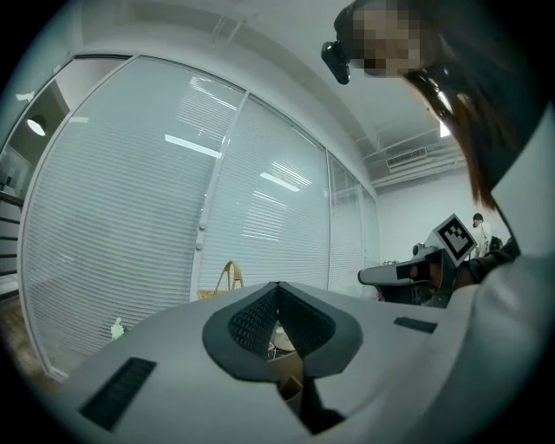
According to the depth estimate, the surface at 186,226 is 0.541 meters from the camera.
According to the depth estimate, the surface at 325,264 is 1.118 meters from the camera.
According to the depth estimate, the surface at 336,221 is 1.324 meters from the camera.
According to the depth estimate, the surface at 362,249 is 1.694 meters from the camera.
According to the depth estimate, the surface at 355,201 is 1.797 meters from the camera.
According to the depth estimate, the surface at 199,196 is 0.595 meters from the camera.
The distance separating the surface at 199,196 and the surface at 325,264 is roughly 1.106 meters.
